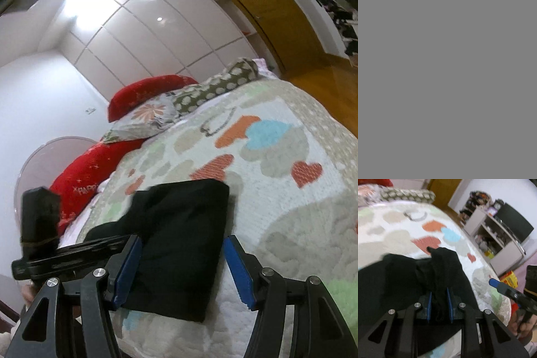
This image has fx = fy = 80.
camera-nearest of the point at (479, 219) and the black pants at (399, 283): the black pants at (399, 283)
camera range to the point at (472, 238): 158.7 cm
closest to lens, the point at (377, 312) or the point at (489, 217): the point at (377, 312)
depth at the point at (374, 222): 19.3 cm
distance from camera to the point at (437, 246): 25.7 cm
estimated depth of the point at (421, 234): 25.8 cm
